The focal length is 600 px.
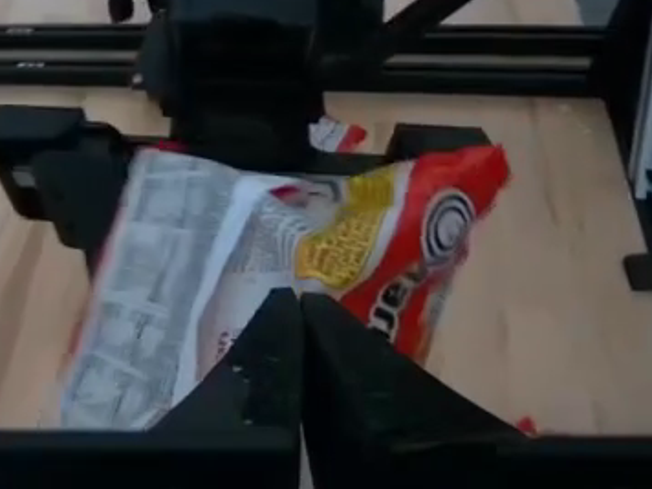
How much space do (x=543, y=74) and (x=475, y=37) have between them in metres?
0.07

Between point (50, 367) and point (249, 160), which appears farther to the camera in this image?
point (50, 367)

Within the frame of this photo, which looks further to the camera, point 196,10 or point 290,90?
point 290,90

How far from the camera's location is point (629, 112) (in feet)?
1.72

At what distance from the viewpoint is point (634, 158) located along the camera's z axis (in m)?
0.50

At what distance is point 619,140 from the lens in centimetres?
52.2

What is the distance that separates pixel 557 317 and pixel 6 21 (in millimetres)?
609

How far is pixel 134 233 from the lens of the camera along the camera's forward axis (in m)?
0.15

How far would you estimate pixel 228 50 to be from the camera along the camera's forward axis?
7.21 inches

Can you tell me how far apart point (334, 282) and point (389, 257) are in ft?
0.05

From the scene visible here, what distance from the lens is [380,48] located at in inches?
20.67

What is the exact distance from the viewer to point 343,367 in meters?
0.08

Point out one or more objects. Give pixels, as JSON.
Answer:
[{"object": "packet", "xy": [266, 259]}]

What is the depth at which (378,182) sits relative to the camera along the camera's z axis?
14.8 cm

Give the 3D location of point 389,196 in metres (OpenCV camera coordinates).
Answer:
(0.015, -0.012, 0.145)

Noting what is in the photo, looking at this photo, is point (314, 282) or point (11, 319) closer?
point (314, 282)

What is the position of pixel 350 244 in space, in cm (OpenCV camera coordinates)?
(0.5, 0.0, 14.0)

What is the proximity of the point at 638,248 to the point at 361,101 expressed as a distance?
24.8cm
